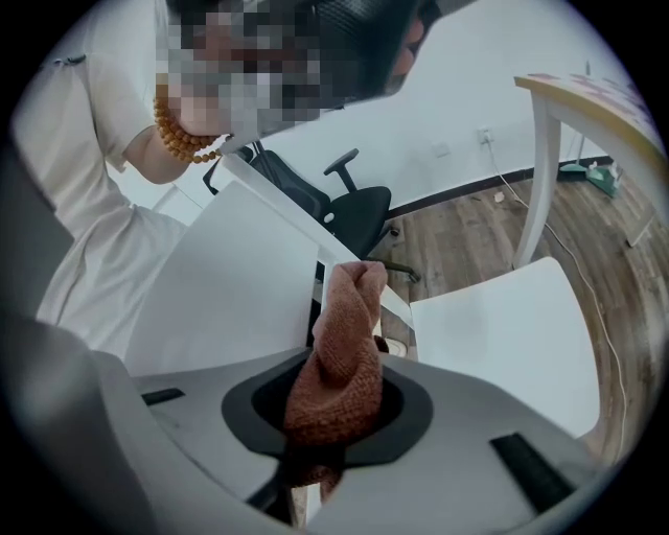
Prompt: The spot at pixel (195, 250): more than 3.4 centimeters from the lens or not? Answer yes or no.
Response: yes

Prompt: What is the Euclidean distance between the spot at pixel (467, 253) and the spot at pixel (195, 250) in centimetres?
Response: 98.4 centimeters

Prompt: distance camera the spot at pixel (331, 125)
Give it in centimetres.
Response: 67.7 centimeters

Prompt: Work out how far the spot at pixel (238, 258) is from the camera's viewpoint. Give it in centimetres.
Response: 9.2 centimeters

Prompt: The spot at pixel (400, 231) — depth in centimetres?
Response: 102.6 centimeters

